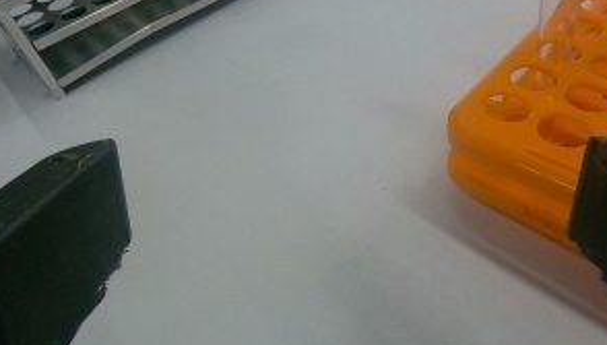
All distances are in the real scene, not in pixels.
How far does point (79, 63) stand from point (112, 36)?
30 millimetres

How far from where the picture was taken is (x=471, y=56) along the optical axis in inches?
10.74

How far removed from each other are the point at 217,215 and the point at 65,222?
0.504 ft

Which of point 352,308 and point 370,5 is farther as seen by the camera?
point 370,5

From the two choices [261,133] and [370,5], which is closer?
[261,133]

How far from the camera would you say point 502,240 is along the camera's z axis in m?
0.187

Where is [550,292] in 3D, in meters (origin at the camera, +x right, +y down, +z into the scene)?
(0.094, 0.045, 0.169)

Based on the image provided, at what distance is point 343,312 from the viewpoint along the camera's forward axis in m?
0.179

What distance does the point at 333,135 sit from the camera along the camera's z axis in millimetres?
248

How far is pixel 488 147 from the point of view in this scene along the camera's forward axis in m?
0.164

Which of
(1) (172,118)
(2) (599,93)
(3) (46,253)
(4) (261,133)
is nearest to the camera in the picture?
(3) (46,253)

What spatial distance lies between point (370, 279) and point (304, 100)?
0.126 meters

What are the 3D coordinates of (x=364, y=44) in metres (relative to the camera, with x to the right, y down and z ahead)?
(0.042, -0.087, 0.302)

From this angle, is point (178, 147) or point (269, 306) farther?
point (178, 147)

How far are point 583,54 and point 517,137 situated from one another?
60 mm

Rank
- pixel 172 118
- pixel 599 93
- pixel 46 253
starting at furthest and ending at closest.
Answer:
pixel 172 118
pixel 599 93
pixel 46 253

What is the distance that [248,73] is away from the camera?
0.302 m

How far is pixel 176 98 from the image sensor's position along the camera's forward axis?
0.297 meters

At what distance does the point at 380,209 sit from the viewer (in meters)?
0.209

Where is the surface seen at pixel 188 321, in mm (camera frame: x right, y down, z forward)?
(-47, 61, 188)

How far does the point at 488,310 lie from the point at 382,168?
84mm

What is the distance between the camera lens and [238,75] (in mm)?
302

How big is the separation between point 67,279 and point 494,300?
0.498 ft
